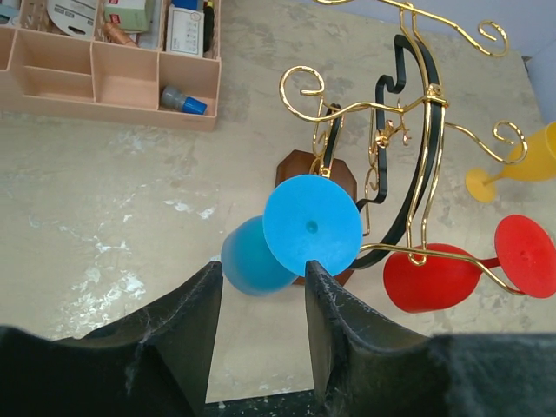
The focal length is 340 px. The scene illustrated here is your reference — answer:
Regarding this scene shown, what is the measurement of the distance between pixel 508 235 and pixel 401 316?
0.911ft

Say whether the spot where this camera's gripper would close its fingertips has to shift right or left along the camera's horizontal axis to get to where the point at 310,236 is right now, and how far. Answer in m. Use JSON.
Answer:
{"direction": "right", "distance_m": 0.028}

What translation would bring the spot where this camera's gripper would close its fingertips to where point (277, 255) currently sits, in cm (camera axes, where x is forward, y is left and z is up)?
(7.4, -0.5, -0.4)

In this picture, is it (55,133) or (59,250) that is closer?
(59,250)

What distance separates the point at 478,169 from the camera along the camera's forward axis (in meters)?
0.68

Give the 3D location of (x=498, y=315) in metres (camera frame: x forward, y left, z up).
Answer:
(0.585, -0.378, -0.183)

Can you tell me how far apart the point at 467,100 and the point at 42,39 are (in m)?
0.78

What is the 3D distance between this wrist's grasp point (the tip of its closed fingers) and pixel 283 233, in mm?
82

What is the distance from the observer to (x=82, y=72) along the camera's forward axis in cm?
45.1

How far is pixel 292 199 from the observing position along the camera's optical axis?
0.24m

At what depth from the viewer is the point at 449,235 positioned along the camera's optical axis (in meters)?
0.61

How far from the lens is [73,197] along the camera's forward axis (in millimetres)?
444

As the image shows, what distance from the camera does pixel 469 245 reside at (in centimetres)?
61.4

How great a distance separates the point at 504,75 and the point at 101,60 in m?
0.86

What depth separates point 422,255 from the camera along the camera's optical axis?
0.27m

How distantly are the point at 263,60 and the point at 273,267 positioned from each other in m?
0.44

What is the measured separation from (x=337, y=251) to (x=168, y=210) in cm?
31.3

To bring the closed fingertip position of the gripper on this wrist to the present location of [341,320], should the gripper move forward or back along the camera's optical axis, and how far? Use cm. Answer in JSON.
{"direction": "back", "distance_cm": 6.5}

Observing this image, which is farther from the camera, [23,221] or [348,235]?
[23,221]

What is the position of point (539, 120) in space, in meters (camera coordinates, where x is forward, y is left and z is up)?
(0.790, -0.609, 0.215)

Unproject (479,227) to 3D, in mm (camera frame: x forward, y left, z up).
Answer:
(634, -374, -30)

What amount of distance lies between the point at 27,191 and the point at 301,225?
15.60 inches

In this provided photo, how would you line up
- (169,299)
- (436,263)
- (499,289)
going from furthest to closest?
(499,289)
(436,263)
(169,299)

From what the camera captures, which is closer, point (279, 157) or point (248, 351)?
point (248, 351)

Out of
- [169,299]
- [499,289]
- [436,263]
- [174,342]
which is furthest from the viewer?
[499,289]

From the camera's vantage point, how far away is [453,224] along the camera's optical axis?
2.027ft

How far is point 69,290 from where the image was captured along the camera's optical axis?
412 mm
